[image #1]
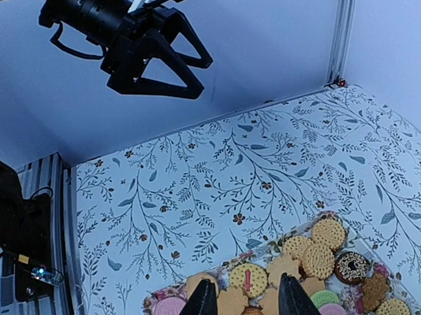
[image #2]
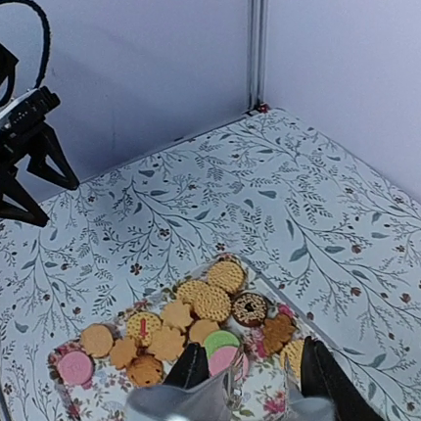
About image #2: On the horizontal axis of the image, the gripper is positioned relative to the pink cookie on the right.
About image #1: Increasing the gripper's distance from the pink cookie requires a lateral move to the left.
